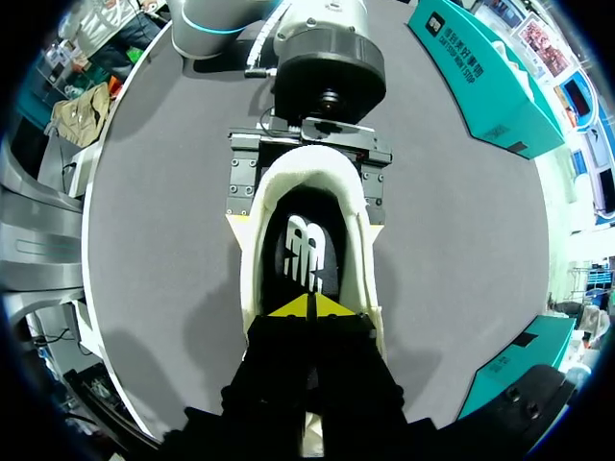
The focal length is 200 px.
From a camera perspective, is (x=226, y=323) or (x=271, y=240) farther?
(x=226, y=323)

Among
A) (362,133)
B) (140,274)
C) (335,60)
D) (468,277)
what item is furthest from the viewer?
(468,277)

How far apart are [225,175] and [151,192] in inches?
4.04

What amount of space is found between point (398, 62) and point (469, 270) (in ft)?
1.129

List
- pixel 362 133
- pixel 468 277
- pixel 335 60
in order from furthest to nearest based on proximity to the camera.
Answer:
pixel 468 277
pixel 362 133
pixel 335 60

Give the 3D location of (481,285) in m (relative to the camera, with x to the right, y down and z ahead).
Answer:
(0.241, 0.092, 0.203)

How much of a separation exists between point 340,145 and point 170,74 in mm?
331

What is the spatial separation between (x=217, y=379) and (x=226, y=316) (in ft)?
0.297

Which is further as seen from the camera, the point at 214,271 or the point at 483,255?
the point at 483,255

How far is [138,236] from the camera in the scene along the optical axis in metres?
0.178

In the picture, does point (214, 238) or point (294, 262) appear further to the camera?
point (214, 238)

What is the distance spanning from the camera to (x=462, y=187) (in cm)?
22.0

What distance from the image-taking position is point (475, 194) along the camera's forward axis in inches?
8.70

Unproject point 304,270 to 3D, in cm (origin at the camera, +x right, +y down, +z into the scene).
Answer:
(-0.6, 3.6, 14.8)

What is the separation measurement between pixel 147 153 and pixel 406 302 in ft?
1.201

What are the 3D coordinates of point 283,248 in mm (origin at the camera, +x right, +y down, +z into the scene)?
(-21, 20, 151)

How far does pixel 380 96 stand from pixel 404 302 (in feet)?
0.642

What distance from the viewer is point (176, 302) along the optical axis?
0.172 m

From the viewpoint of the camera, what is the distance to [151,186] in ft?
0.614

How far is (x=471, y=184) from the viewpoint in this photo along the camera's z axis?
8.75 inches

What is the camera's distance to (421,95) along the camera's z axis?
0.238 m

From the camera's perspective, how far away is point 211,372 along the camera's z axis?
163 mm

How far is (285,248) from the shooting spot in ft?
0.489
